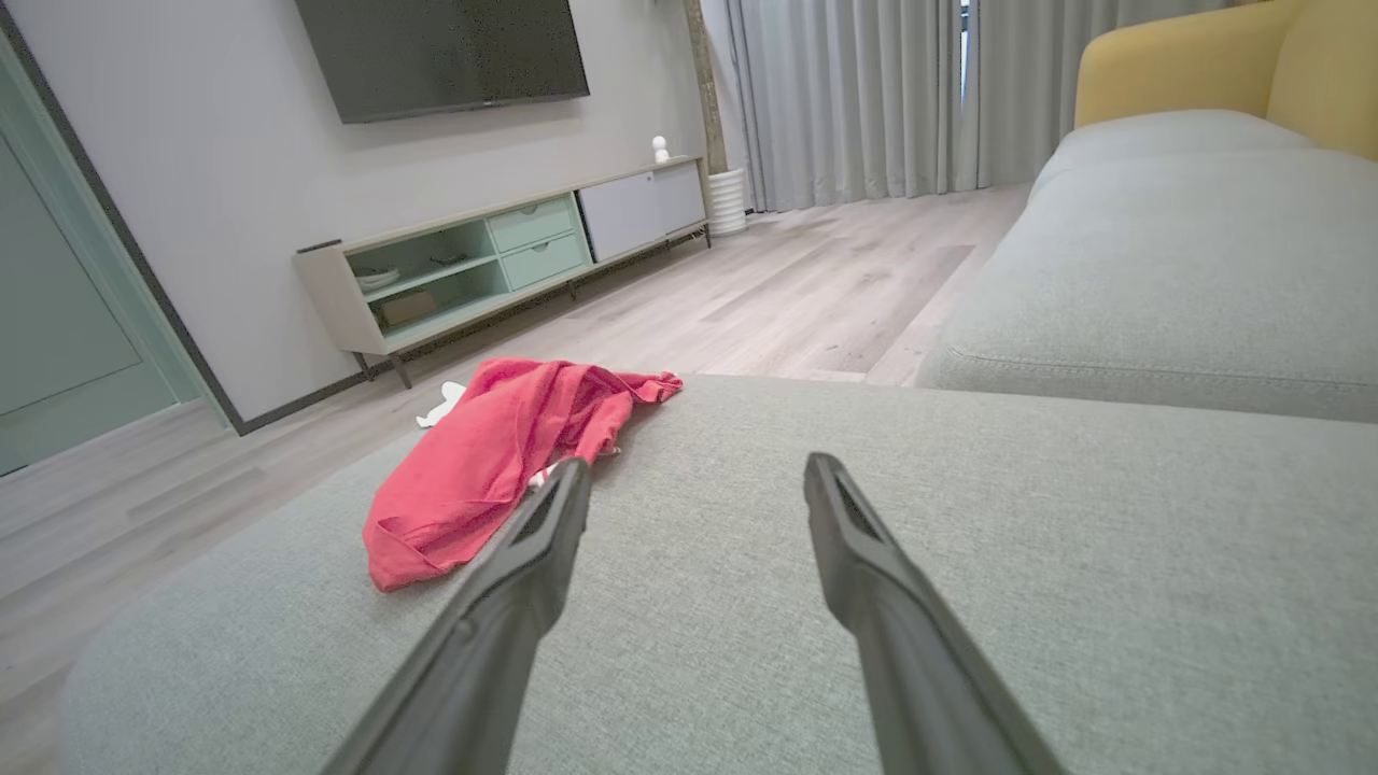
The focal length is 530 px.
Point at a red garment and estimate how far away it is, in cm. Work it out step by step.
Location: (538, 412)
Edges: (366, 546), (598, 367)
Size in pixels = √((598 − 366)² + (546 − 367)²) = 293 px
Real size ≈ 17.9 cm
Distance from the camera = focal length × real size / size in pixels = 530 × 17.9 / 293 = 32.4 cm
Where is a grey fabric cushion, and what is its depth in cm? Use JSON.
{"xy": [1141, 539], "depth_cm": 22.2}
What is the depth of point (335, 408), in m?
1.864
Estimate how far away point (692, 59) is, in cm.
315.0
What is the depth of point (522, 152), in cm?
239.2
